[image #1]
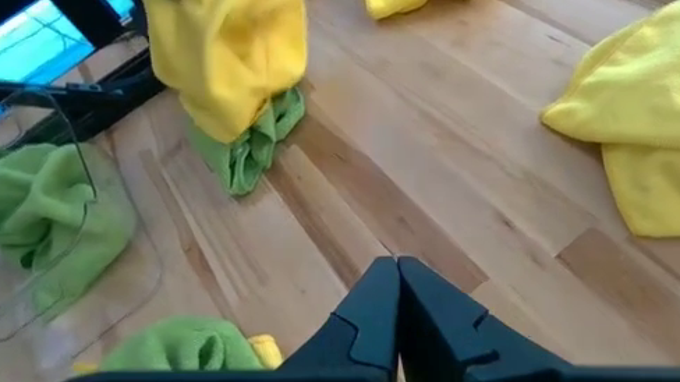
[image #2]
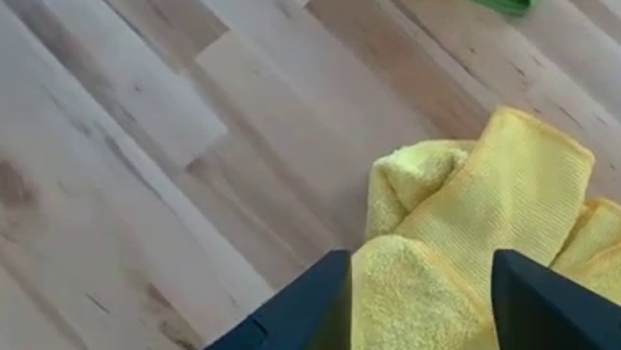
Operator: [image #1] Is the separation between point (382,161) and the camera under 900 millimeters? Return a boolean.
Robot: True
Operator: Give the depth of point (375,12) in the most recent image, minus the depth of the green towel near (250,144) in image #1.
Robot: -115 millimeters
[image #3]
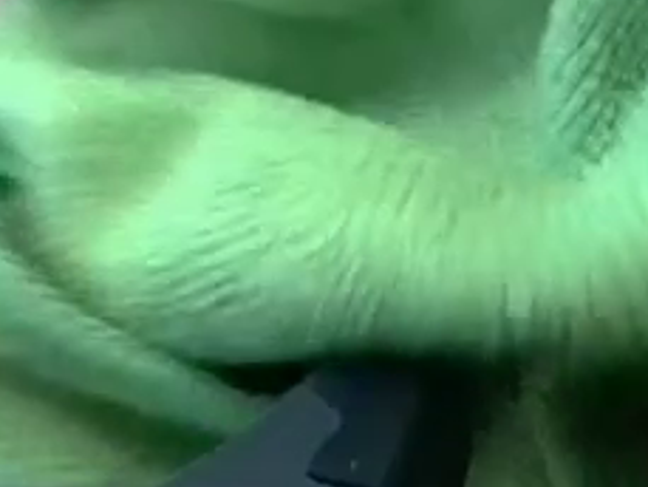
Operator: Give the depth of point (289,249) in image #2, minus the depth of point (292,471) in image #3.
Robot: 238 millimeters
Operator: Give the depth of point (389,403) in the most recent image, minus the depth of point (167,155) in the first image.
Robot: -447 millimeters
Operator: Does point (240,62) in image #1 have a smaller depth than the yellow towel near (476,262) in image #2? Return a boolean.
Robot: False
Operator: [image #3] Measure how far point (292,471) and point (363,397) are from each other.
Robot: 12 millimeters
